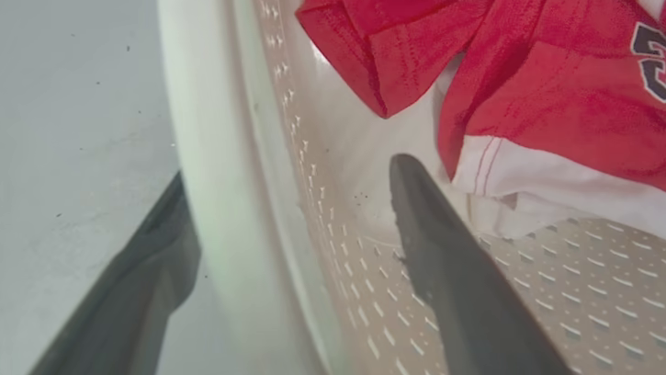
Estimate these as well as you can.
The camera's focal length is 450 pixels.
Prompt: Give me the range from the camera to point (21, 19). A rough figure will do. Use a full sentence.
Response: The camera sees point (21, 19) at a depth of 22 centimeters.

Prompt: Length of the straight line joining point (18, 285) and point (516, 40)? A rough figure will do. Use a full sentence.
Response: The actual distance between point (18, 285) and point (516, 40) is close to 28 centimeters.

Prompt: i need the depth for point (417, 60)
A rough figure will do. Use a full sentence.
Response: In this image, the depth of point (417, 60) is roughly 23 centimeters.

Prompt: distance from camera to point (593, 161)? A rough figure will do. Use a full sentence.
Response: Measured from the camera, point (593, 161) is 22 centimeters away.

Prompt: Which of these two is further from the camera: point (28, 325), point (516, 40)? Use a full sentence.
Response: Of point (28, 325) and point (516, 40), the more remote from the camera is point (28, 325).

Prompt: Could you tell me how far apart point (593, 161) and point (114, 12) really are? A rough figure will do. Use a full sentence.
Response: From point (593, 161) to point (114, 12) it is 25 centimeters.

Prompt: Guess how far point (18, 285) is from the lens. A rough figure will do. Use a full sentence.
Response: Measured from the camera, point (18, 285) is 23 centimeters away.

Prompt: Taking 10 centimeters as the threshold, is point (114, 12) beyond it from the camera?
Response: Yes

